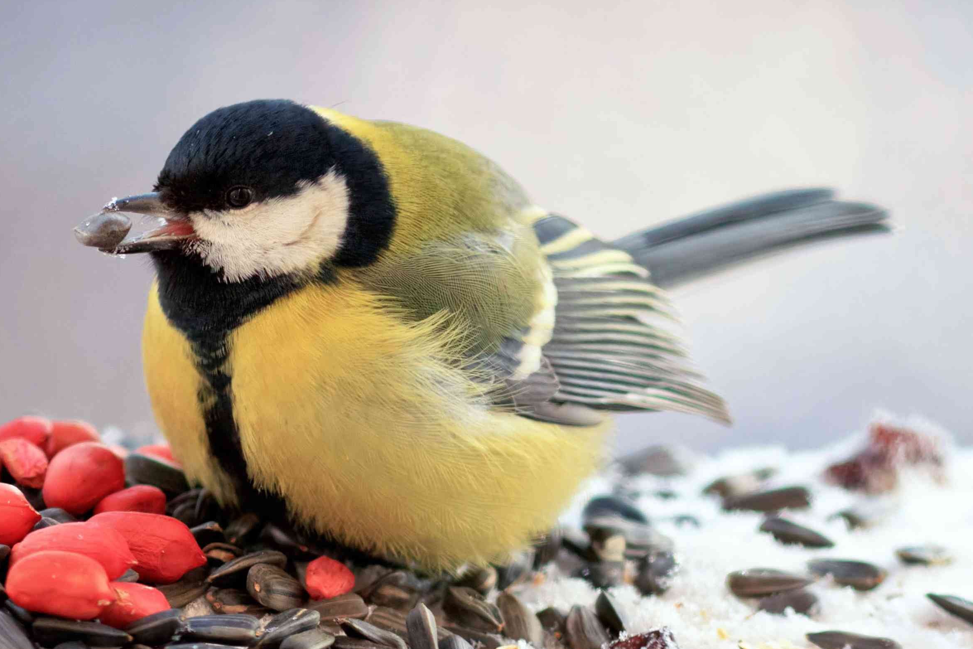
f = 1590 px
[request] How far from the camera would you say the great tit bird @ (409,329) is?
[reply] 21.6cm
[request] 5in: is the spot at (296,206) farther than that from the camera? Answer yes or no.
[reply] yes
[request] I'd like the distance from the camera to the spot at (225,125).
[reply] 21.1cm
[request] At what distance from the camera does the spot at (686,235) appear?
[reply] 28.1cm
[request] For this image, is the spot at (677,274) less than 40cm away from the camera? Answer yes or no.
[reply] yes
